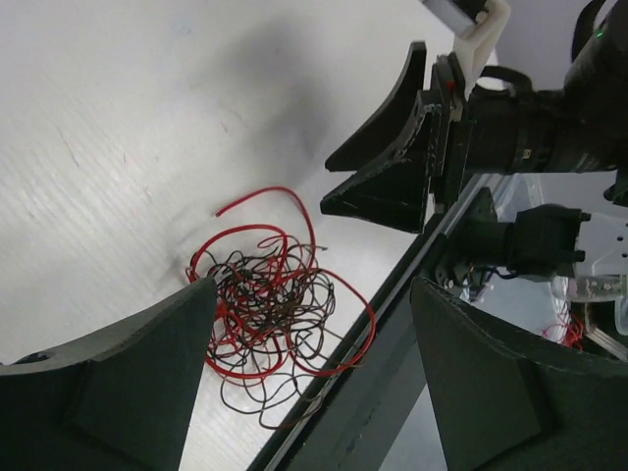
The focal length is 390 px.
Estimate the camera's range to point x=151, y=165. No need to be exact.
The depth is 0.26 meters.
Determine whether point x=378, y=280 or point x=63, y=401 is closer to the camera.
Looks like point x=63, y=401.
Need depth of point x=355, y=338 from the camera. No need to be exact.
I'd estimate 0.41 meters.
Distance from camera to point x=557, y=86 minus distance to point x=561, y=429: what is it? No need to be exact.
It's 0.58 meters farther away.
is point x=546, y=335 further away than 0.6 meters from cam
yes
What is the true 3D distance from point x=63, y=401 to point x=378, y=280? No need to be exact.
~0.39 meters
